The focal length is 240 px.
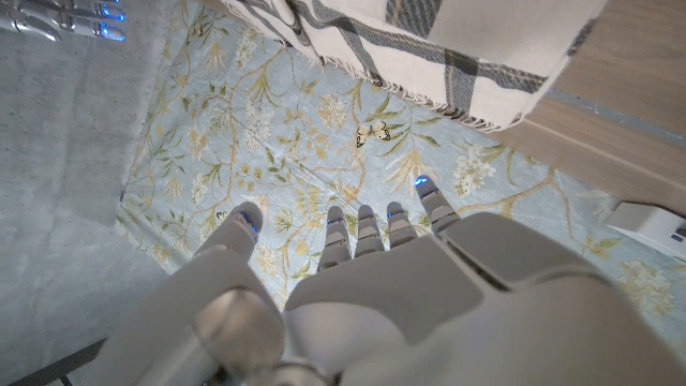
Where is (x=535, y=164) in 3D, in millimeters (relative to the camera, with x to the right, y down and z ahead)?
(380, -62, 459)

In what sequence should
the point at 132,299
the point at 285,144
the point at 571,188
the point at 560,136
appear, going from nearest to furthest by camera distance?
the point at 560,136 < the point at 571,188 < the point at 285,144 < the point at 132,299

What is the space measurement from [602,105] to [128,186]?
1.294 m

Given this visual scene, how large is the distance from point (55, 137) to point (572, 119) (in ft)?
4.074

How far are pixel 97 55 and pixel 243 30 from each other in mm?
466

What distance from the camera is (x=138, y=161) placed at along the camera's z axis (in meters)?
0.914

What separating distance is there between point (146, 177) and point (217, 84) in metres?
0.455

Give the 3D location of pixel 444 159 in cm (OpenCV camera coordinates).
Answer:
(23.0, -8.0, 51.6)

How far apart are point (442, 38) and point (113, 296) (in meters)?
1.653

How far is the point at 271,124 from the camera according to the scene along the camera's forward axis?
0.676 metres

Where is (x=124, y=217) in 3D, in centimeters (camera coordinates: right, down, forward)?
(-85.7, 6.5, 96.0)

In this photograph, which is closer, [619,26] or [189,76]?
[619,26]

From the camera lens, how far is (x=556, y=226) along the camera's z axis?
17.73 inches

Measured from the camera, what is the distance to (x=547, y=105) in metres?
0.257

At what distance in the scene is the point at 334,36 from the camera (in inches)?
14.69

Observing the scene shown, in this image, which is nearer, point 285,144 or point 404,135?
point 404,135

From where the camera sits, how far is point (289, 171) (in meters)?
0.660

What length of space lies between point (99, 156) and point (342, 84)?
3.008ft

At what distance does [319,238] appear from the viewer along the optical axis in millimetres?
633

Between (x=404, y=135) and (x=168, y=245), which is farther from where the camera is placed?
(x=168, y=245)

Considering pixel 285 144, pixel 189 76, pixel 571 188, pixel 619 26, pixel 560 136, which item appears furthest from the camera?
pixel 189 76

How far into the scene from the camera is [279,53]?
65.8 cm

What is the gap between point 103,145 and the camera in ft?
2.802
